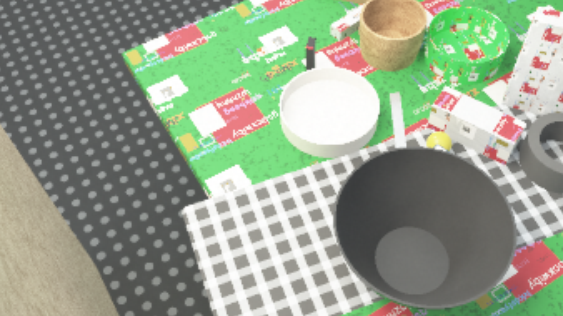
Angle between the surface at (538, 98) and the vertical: 0 deg
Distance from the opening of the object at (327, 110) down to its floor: 29 millimeters
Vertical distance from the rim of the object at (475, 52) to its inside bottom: 49 millimeters
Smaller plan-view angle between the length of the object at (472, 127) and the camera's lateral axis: 35 deg
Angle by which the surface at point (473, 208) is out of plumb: 27 deg
